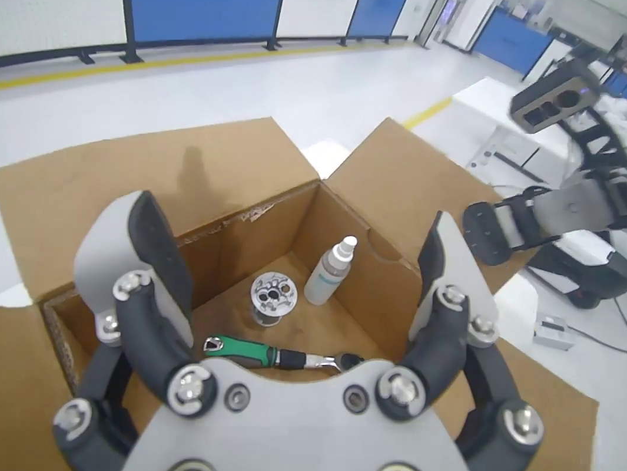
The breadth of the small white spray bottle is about 3.8 cm.
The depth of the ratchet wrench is 32.8 cm.
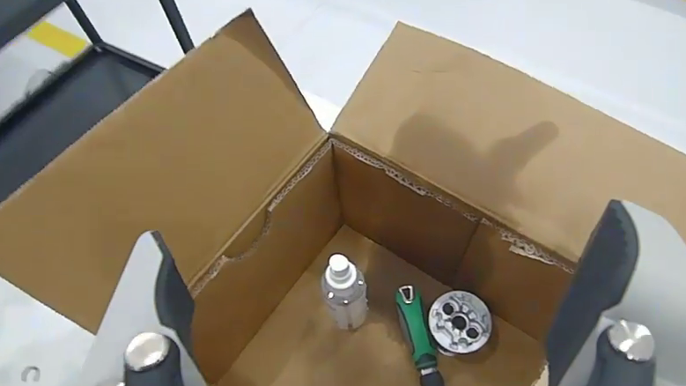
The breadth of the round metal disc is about 5.8 cm.
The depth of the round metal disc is 38.4 cm.
